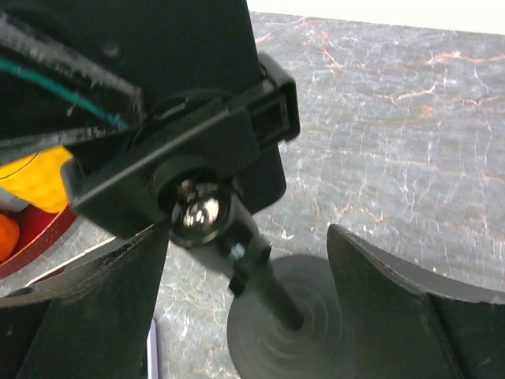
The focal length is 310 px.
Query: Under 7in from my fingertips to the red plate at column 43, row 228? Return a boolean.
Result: False
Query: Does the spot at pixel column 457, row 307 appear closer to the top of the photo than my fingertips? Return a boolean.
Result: False.
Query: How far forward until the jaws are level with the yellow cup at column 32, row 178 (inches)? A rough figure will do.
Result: I'd say 6in.
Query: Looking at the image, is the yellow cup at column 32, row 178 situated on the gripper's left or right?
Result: Should be left.
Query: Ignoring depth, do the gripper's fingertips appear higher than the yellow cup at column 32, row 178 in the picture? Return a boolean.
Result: False.
